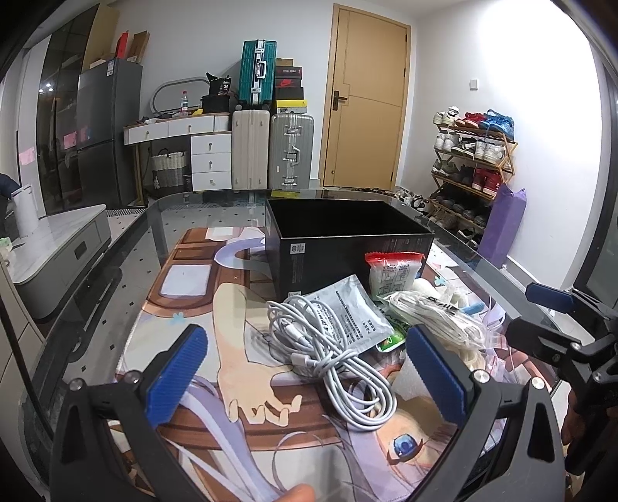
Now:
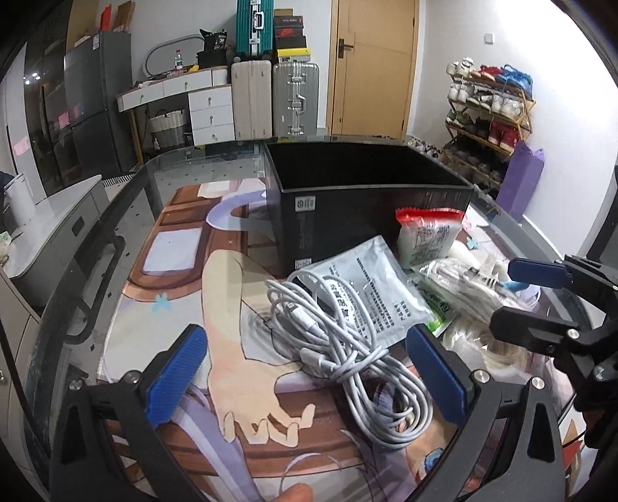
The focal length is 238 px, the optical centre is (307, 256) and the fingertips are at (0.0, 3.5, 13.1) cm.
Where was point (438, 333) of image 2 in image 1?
[399, 344]
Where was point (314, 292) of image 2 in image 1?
[302, 313]
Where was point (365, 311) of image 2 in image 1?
[341, 328]
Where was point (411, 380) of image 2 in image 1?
[377, 377]
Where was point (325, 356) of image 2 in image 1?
[310, 357]
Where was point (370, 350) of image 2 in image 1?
[344, 352]
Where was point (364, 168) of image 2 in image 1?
[346, 222]
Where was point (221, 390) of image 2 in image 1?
[228, 383]
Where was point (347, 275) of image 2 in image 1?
[328, 303]
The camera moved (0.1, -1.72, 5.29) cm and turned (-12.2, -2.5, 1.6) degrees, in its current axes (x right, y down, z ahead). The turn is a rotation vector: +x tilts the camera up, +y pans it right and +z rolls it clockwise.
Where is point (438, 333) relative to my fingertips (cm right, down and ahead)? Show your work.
In image 1: (399, 344)
Lens distortion: noticeable, but triangulation still works here
Without the rotation = (399, 344) rotated by (12.2, 2.5, -1.6) degrees = (408, 288)
Disparity in y = 288 - 333 = -45 px
Pixels from centre = 288 - 256 = 32 px
Depth = (focal length * move down - pixels from centre * move ahead) / disparity = (238 * (-1.72) - 32 * 5.29) / (-45) = (-409.36 - 169.28) / (-45) = -578.64 / (-45) = 12.9 cm
Right of the camera ~ 8.4 cm
Down from the camera ~ 4.8 cm
Offset = (right, down, depth) - fingertips = (8.4, 4.8, 12.9) - (0.0, 3.5, 13.1) = (8.4, 1.3, -0.2) cm
Would closing now pinch that exact spot? no
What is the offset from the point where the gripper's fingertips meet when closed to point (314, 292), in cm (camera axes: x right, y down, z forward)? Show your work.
In image 1: (302, 313)
Lens distortion: small
Without the rotation = (302, 313) rotated by (12.2, 2.5, -1.6) degrees = (313, 261)
Disparity in y = 261 - 292 = -31 px
Pixels from centre = 261 - 256 = 5 px
Depth = (focal length * move down - pixels from centre * move ahead) / disparity = (238 * (-1.72) - 5 * 5.29) / (-31) = (-409.36 - 26.45) / (-31) = -435.81 / (-31) = 14.1 cm
Right of the camera = (x - centre x) * depth / focal length = (314 - 307) * 14.1 / 238 = 0.4 cm
Down from the camera = (y - centre y) * depth / focal length = (292 - 256) * 14.1 / 238 = 2.1 cm
Offset = (right, down, depth) - fingertips = (0.4, 2.1, 14.1) - (0.0, 3.5, 13.1) = (0.4, -1.4, 1.0) cm
Would closing now pinch that exact spot? maybe
